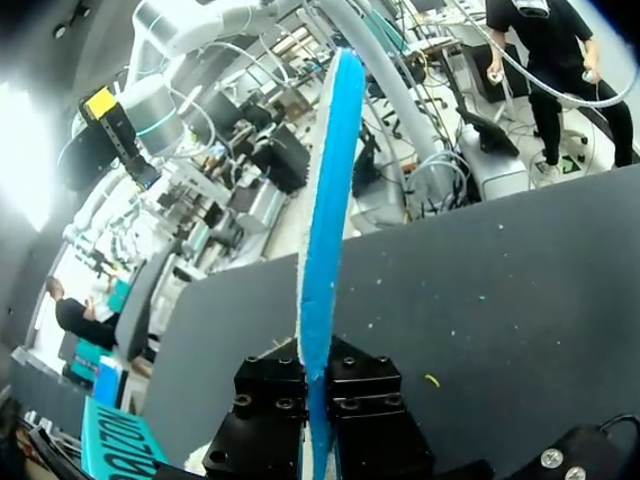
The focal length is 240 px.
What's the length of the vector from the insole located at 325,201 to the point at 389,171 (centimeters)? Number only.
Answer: 106.5
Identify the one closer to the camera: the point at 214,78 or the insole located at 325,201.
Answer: insole located at 325,201
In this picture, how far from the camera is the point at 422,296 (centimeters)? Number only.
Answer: 17.9
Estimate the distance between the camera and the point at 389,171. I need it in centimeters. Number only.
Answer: 103.5
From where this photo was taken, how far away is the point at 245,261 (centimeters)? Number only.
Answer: 185.3
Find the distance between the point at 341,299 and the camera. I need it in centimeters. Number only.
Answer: 22.9
